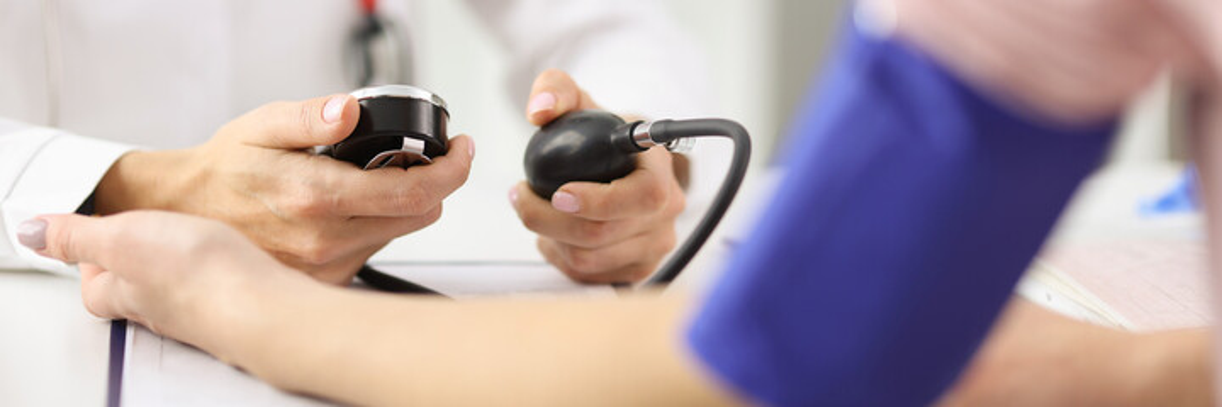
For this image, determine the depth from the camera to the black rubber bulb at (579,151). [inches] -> about 32.5 in
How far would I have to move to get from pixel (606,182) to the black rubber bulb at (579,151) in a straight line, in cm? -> about 2.7 cm
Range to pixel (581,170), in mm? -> about 832 mm
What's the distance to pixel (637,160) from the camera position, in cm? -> about 85.1 cm
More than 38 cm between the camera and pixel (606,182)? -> yes
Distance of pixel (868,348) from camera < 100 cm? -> yes
